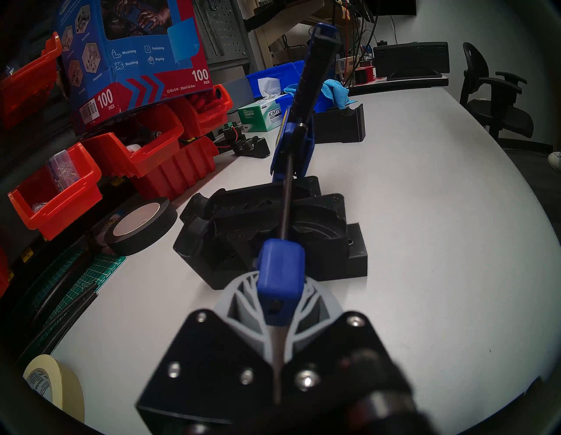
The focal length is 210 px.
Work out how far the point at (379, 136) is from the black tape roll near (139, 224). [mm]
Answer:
410 mm
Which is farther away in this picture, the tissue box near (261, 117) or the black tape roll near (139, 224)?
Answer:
the tissue box
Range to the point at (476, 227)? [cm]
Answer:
15.6 cm
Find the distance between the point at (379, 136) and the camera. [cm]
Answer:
36.0 cm
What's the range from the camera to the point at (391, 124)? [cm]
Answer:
39.7 cm
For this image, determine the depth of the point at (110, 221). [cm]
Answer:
33.7 cm
